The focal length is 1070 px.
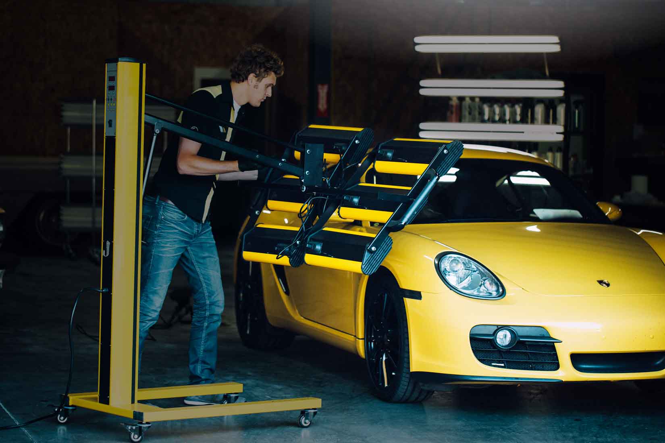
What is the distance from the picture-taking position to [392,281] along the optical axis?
5.38m

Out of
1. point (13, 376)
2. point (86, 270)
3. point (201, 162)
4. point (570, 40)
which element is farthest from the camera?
point (570, 40)

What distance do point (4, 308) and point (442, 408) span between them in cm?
479

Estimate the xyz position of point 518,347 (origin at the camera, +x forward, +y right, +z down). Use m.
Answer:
(4.98, 0.87, 0.59)

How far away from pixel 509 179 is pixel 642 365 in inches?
64.8

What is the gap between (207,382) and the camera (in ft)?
17.7

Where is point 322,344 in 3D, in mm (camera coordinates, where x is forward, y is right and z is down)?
(7320, -68, 845)

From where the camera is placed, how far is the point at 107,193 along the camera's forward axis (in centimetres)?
461

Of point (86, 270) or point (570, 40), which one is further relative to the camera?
point (570, 40)

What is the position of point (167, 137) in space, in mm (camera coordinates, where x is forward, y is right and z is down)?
(14492, -2238, -1142)

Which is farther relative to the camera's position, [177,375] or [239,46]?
[239,46]

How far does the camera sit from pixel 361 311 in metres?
5.67

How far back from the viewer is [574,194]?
21.1 ft

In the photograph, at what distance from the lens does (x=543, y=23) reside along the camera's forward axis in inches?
599

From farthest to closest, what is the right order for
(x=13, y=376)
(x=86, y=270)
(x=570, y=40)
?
1. (x=570, y=40)
2. (x=86, y=270)
3. (x=13, y=376)

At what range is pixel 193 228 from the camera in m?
5.21

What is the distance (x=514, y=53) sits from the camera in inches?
611

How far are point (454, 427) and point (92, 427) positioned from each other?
167 centimetres

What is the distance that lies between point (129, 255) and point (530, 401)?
2311 mm

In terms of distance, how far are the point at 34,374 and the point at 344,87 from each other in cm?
982

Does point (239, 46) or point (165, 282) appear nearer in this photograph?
point (165, 282)

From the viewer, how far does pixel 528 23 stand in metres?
15.1

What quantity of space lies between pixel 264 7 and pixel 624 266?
41.2 feet
